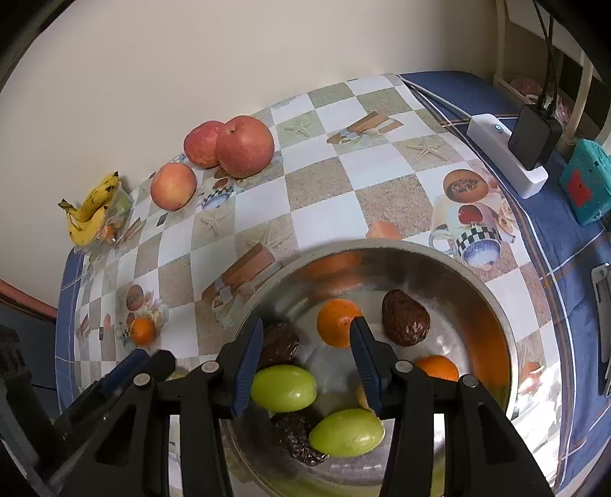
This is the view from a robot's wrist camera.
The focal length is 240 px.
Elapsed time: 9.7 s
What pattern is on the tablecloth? Beige and white checks with printed pictures
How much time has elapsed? 9.7 s
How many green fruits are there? There are two green fruits.
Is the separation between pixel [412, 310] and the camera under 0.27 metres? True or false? True.
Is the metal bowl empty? No, it has several fruits in it.
